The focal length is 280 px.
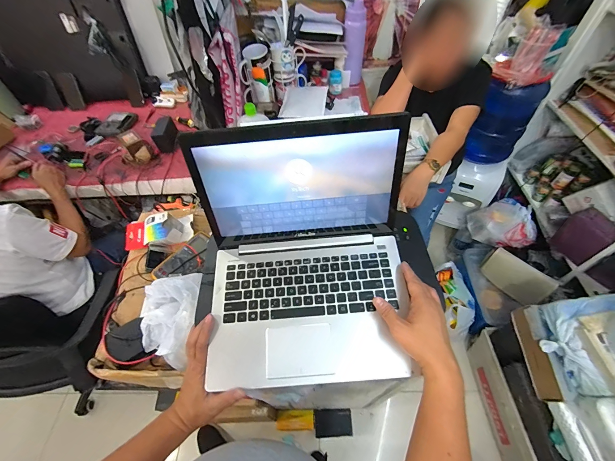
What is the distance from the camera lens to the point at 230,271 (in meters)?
0.517

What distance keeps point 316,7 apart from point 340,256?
972 millimetres

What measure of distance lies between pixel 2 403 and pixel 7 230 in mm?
1084

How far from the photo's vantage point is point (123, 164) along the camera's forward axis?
1102 mm

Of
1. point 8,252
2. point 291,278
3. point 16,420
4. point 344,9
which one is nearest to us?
point 291,278

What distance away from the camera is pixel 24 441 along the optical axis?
1.269 metres

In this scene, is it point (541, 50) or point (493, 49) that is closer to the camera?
point (541, 50)

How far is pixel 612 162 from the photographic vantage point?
0.987 meters

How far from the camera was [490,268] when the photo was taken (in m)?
1.276

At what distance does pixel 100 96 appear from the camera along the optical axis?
1.335 metres

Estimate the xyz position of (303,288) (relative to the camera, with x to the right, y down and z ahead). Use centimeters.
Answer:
(-0.7, 10.1, 49.4)

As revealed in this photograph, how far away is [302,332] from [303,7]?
105.6 cm

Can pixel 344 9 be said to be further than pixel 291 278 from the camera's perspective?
Yes

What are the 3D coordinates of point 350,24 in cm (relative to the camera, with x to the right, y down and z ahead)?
(15.0, -72.1, 98.5)

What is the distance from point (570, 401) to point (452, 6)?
117.3 centimetres

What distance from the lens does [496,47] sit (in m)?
1.149

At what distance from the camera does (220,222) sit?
503 mm

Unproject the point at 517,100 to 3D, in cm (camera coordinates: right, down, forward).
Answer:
(81.6, -50.3, 109.4)

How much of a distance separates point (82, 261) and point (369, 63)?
1401 millimetres

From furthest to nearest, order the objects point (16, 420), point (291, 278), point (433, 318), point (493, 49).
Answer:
1. point (16, 420)
2. point (493, 49)
3. point (291, 278)
4. point (433, 318)

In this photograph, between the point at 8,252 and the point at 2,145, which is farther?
the point at 2,145

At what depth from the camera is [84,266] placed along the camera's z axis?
106.7 centimetres

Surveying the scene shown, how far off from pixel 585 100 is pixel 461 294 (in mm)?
904
